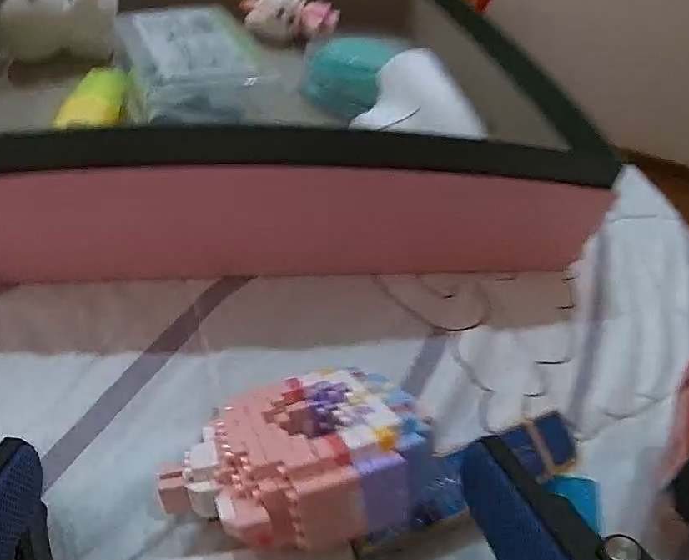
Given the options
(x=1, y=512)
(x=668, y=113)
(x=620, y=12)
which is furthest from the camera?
(x=668, y=113)

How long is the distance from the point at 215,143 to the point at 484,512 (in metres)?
0.11

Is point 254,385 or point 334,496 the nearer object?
point 334,496

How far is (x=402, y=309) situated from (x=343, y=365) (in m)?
0.03

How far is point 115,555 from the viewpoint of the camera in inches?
4.03

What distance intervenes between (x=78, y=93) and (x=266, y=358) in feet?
0.46

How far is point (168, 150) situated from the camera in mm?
127

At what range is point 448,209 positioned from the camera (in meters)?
0.17

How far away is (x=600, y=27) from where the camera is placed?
1.47 meters

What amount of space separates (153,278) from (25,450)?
0.261 feet

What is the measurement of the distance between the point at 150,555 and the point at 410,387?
0.09 metres

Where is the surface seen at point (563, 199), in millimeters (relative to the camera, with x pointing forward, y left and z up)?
(178, -82, 30)

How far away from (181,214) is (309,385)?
63 mm

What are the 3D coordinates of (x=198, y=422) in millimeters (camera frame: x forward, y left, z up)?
(132, 39, -39)

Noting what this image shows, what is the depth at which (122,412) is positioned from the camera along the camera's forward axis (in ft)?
0.42

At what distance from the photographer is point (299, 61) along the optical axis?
278 mm

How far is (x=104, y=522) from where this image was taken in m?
0.11

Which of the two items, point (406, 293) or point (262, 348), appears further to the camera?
point (406, 293)

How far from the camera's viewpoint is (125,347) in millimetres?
141

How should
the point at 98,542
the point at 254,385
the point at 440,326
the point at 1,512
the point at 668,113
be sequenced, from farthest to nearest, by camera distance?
the point at 668,113, the point at 440,326, the point at 254,385, the point at 98,542, the point at 1,512

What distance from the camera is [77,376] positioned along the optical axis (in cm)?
13.0

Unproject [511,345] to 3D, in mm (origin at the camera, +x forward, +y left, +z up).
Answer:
(178, -61, -23)

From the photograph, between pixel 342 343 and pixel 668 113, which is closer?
pixel 342 343
